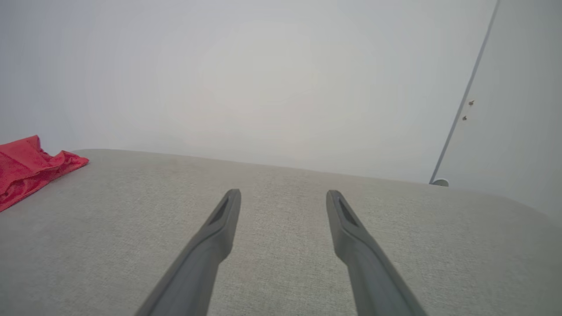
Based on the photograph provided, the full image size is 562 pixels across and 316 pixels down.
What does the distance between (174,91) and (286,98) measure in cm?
29.9

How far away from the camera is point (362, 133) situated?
20.86 inches

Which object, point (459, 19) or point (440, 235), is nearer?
point (440, 235)

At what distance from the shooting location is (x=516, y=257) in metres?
0.250

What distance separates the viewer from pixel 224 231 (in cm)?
8.3

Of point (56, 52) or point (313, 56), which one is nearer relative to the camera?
point (313, 56)

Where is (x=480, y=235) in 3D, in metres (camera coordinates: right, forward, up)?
(0.270, 0.283, -0.105)

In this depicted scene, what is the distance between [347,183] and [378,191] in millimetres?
53

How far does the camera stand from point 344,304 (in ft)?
0.667

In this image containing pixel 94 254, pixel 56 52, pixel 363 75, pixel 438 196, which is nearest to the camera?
pixel 94 254

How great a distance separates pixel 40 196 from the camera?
1.143 feet

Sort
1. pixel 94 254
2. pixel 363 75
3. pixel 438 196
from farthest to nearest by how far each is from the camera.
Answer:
1. pixel 363 75
2. pixel 438 196
3. pixel 94 254

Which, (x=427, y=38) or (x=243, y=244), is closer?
(x=243, y=244)

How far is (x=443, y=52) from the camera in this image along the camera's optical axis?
1.378ft

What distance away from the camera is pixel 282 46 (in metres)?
0.473

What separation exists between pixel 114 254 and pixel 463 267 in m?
0.403

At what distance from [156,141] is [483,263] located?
2.519ft

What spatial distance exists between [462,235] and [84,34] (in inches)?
35.80

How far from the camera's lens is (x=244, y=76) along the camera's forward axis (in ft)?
1.698

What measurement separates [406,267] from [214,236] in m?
0.245

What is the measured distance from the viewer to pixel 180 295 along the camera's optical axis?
0.201 feet

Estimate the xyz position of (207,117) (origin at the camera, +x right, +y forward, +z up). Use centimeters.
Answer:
(-19.7, 58.7, 10.8)

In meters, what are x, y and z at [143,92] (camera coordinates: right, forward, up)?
(-0.375, 0.589, 0.178)
